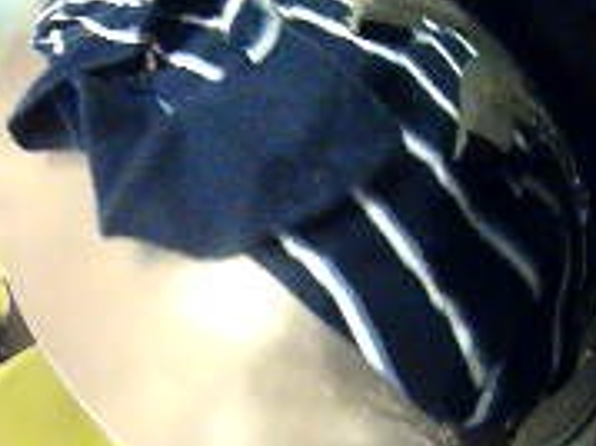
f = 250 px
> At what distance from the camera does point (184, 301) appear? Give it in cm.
10.3
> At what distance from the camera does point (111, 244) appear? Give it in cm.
11.5
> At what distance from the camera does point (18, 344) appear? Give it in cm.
103.6
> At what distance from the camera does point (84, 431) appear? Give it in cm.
32.0
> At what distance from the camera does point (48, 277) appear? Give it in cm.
12.4
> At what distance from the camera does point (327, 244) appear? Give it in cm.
9.0
